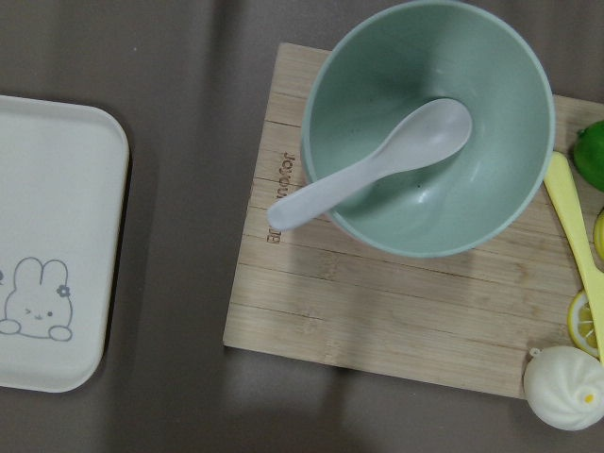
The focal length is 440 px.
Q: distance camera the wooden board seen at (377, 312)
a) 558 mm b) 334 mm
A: b)
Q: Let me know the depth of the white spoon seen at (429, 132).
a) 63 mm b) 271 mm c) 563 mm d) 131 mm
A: b)
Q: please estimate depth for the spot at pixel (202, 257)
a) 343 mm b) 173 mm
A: a)
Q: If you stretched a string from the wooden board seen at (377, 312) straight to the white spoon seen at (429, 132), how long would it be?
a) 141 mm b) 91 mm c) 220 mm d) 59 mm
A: a)
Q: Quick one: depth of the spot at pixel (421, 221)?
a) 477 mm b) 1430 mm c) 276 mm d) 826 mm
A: c)
